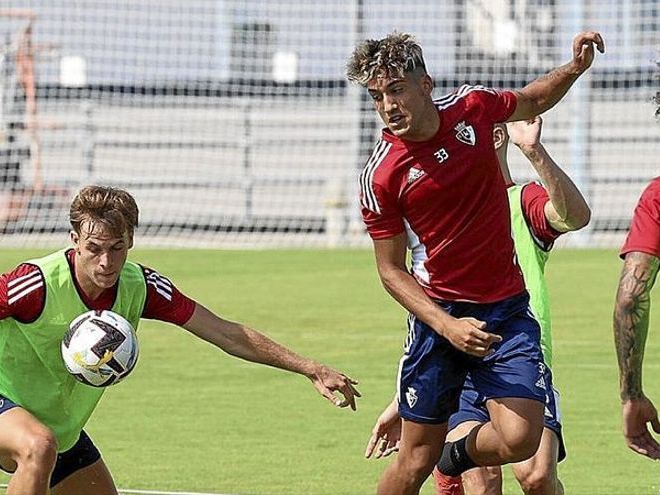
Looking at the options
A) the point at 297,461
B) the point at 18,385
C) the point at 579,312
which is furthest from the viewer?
the point at 579,312

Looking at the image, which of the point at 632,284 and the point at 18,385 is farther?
the point at 18,385

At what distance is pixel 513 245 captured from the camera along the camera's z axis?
14.4 metres

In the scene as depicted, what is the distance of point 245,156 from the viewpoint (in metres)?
57.2

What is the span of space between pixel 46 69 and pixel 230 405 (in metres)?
35.1

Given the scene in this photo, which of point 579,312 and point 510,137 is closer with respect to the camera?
point 510,137

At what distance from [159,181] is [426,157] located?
43.0 meters

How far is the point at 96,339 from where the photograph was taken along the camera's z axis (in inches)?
524

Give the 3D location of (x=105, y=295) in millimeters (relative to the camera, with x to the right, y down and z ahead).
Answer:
(-890, 190, 13902)

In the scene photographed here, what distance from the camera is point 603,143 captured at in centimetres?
5424

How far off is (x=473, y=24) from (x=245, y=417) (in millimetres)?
34870

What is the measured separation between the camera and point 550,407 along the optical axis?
48.9ft

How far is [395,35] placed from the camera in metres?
14.3

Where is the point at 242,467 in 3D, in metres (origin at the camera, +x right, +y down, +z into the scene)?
(-0.47, 1.18, 18.78)

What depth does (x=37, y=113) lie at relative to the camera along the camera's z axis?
184 feet

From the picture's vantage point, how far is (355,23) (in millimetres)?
52409

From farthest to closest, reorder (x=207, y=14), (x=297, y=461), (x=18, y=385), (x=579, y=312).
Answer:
(x=207, y=14) → (x=579, y=312) → (x=297, y=461) → (x=18, y=385)

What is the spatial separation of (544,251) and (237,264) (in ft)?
93.8

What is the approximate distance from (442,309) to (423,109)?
801 millimetres

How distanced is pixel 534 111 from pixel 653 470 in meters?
4.73

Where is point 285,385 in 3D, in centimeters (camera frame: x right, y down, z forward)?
(-32, 99, 2519)

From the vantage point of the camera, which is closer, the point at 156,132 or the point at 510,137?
the point at 510,137

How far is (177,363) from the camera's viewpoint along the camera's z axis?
2732 cm
